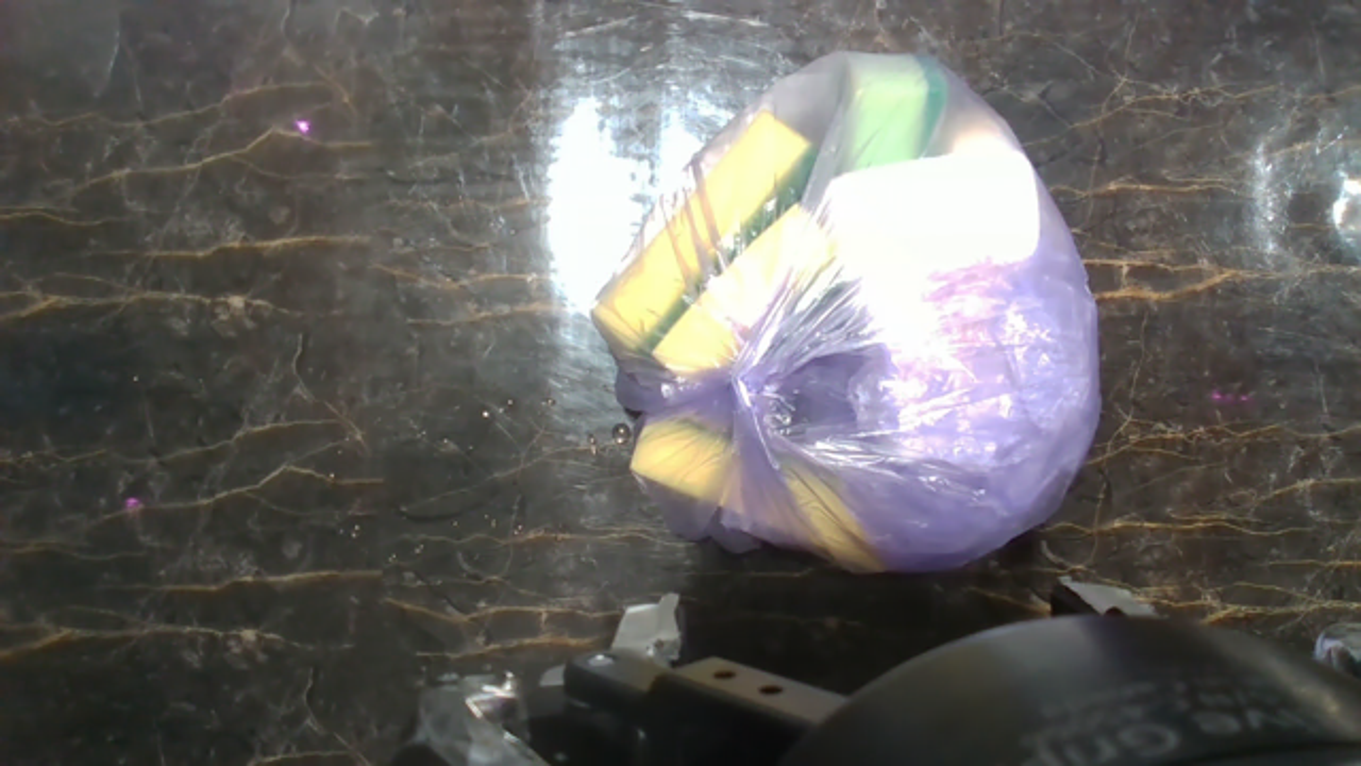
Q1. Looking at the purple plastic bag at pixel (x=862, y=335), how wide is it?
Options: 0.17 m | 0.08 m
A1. 0.17 m

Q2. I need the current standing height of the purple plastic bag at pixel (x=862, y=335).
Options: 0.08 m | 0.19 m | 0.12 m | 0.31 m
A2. 0.12 m

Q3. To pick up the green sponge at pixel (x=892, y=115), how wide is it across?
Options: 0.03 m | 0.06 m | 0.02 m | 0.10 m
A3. 0.03 m

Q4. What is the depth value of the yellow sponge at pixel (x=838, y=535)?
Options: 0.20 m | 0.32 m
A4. 0.32 m

